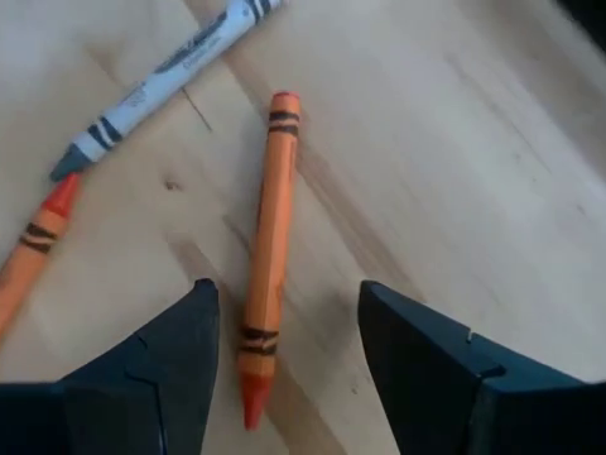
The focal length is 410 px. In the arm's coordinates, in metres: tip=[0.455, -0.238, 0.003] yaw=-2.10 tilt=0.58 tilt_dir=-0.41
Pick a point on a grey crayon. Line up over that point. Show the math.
Grey crayon: pixel (166, 80)
Where the gripper would land: (296, 298)
Gap right in the image ≈ -0.038 m
Gap up in the image ≈ 0.065 m
Image right, in the arm's axes = (cos(yaw), sin(yaw)) = (cos(-2.10), sin(-2.10)) = (-0.505, -0.863)
Image up, in the arm's axes = (-sin(yaw), cos(yaw)) = (0.863, -0.505)
Move = gap right × image right + gap up × image up = -0.038 × (-0.505, -0.863) + 0.065 × (0.863, -0.505) = (0.075, 0.000) m
Goal = tip + move = (0.455, -0.238) + (0.075, 0.000) = (0.530, -0.238) m
Distance to move = √(0.075² + 0.000²) = 0.075 m
Already lined up (within 0.02 m)? 0.075 ≥ 0.02, so no
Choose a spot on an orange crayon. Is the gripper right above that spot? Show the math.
Orange crayon: pixel (265, 240)
Where the gripper would land: (296, 298)
Gap right in the image ≈ -0.008 m
Gap up in the image ≈ 0.016 m
Image right, in the arm's axes = (cos(yaw), sin(yaw)) = (cos(-2.10), sin(-2.10)) = (-0.505, -0.863)
Image up, in the arm's axes = (-sin(yaw), cos(yaw)) = (0.863, -0.505)
Move = gap right × image right + gap up × image up = -0.008 × (-0.505, -0.863) + 0.016 × (0.863, -0.505) = (0.018, -0.001) m
Goal = tip + move = (0.455, -0.238) + (0.018, -0.001) = (0.473, -0.239) m
Distance to move = √(0.018² + (-0.001)²) = 0.018 m
Lined up (within 0.02 m)? 0.018 < 0.02, so yes
